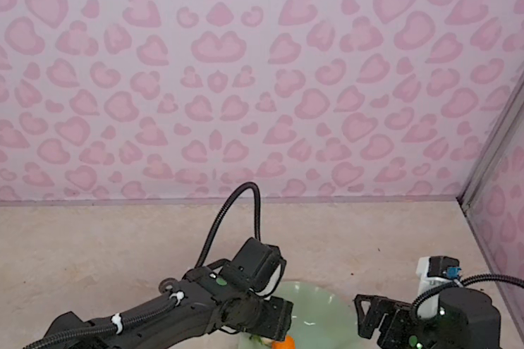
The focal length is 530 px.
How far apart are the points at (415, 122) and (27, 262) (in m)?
0.87
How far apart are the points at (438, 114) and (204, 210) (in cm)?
53.7
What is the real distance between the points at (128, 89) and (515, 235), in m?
0.86
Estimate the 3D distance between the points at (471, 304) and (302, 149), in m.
0.63
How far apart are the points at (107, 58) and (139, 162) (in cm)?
25.5
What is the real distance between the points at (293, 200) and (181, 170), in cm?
27.8
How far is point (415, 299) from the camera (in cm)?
69.3
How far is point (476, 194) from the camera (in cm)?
122.9
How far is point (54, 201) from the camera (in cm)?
127.0
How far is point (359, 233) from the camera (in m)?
1.18
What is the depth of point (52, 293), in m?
1.08
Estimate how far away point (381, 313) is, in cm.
73.9
